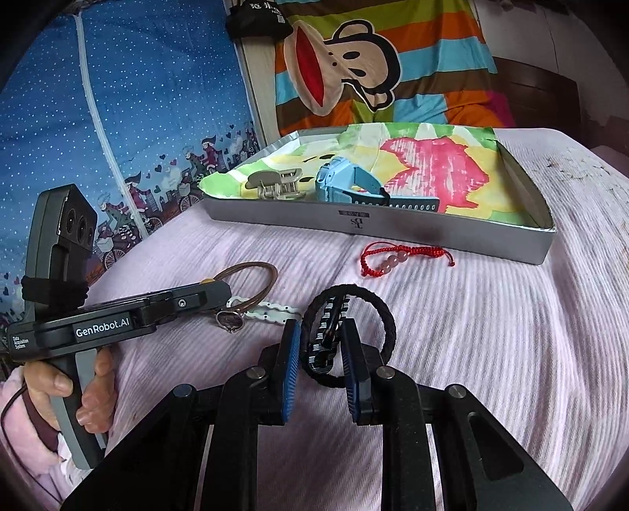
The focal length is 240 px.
The camera sees the tray at column 433, row 232 at a depth of 155 mm.
The camera sees pixel column 334, row 123 at a depth of 1084 mm.
The camera sees the bed at column 511, row 334 at a depth of 96 mm.
The camera sees pixel column 378, row 155 at a depth of 311 mm.
The camera sees pixel column 231, row 205 at a depth of 224 mm.
The camera sees pixel column 217, row 109 at a depth of 827 mm.
When pixel column 357, row 403 and pixel column 344, row 205 are compared by distance to the camera, the closer is pixel column 357, row 403.
